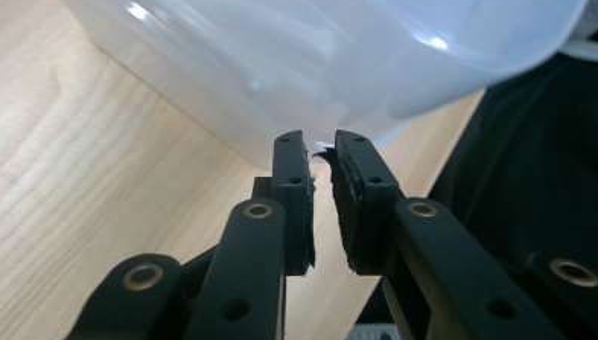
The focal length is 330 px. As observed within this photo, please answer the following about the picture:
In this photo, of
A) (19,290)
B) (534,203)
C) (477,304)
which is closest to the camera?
(477,304)

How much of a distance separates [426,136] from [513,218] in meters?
0.095

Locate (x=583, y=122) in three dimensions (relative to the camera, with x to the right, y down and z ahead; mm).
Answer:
(234, -39, 272)

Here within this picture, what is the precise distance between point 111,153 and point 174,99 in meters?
0.051

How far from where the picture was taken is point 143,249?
202 millimetres

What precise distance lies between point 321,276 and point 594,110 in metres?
0.264

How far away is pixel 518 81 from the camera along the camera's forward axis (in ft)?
1.054

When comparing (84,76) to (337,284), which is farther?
(337,284)

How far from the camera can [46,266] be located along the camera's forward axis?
187 millimetres

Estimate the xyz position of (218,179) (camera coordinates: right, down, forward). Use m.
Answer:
(-0.054, 0.006, 0.219)

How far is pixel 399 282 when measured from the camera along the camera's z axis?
0.078m

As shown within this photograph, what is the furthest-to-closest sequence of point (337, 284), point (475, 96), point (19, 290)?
point (475, 96) → point (337, 284) → point (19, 290)

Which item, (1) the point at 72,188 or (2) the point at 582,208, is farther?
(2) the point at 582,208

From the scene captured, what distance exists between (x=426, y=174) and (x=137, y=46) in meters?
0.230

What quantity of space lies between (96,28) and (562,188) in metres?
0.350

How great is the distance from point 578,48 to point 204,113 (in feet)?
1.289

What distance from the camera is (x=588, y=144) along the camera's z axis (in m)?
0.262

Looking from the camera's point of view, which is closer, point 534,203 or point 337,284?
point 337,284

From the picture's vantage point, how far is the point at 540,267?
6.2 cm

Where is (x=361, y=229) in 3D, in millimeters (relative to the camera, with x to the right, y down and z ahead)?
(16, 15, 85)

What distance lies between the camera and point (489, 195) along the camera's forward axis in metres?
0.283

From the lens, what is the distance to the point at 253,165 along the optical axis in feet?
0.742

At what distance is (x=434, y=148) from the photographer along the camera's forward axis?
0.270 metres
